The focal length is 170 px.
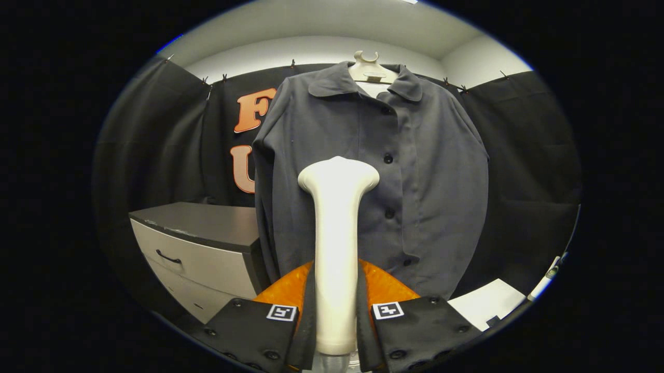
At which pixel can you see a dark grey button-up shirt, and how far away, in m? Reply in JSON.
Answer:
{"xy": [415, 171], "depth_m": 0.255}

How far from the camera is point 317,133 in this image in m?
0.26

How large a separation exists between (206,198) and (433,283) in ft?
4.17

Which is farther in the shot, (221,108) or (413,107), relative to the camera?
(221,108)

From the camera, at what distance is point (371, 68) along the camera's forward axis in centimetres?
28.5

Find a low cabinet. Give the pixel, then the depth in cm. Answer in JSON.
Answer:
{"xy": [202, 243], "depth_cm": 22.1}

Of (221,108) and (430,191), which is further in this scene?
(221,108)

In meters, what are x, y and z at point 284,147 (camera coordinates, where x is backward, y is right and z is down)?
(-0.234, -0.076, -0.078)

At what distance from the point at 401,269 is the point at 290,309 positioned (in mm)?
235

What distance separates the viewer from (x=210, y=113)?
2.744 ft

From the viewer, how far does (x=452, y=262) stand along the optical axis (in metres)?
0.24

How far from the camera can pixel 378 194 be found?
249mm

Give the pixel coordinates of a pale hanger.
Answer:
[370, 67]

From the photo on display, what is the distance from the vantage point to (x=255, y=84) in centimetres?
85.9

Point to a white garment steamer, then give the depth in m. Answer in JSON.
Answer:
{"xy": [337, 233], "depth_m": 0.132}

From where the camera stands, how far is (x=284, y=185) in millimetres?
230

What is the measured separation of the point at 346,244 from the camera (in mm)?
128

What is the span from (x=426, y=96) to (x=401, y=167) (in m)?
0.22

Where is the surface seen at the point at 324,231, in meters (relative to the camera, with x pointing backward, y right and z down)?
(-0.136, -0.010, 0.036)

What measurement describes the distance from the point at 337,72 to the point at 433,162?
275 millimetres
